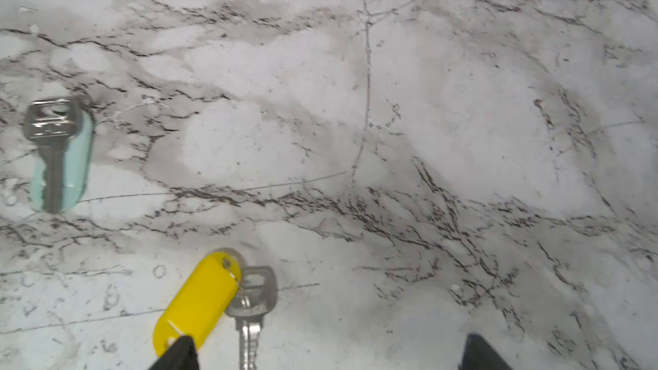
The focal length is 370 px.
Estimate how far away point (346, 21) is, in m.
0.219
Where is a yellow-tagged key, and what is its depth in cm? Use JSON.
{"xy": [200, 303], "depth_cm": 17.2}
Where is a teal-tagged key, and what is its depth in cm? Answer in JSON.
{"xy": [58, 153], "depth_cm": 18.0}
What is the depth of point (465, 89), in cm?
22.0
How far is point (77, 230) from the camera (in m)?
0.175
